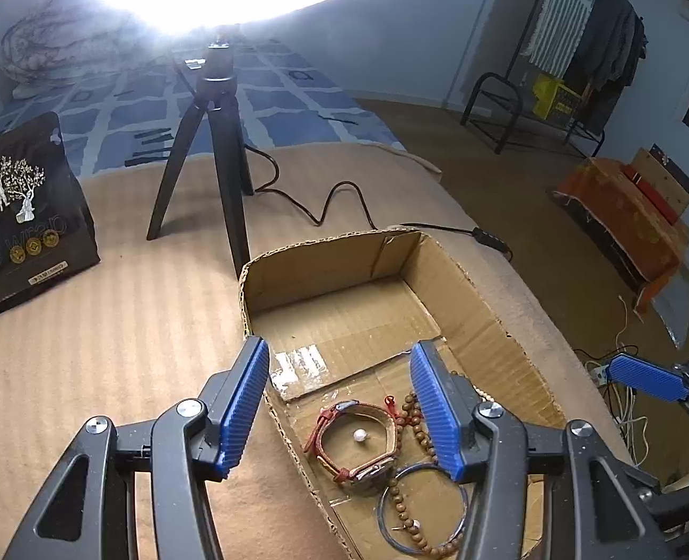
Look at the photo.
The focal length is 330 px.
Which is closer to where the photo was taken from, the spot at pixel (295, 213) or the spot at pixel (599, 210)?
The spot at pixel (295, 213)
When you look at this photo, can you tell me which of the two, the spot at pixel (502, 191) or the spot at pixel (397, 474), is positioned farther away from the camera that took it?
The spot at pixel (502, 191)
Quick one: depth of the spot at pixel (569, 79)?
~147.3 cm
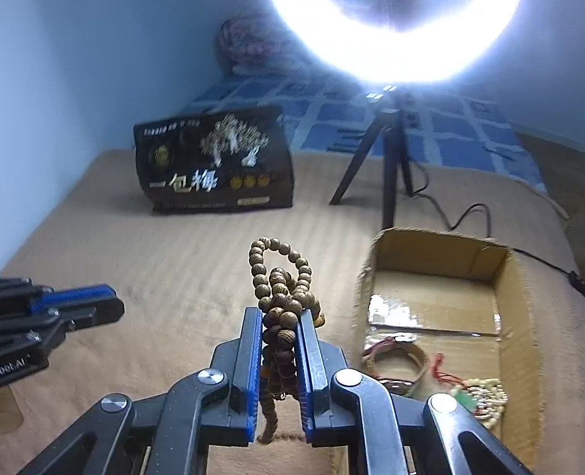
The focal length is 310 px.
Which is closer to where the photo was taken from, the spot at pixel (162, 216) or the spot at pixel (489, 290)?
The spot at pixel (489, 290)
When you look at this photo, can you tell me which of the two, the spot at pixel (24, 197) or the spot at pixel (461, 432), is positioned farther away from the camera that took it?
The spot at pixel (24, 197)
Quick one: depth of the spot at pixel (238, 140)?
~41.7 cm
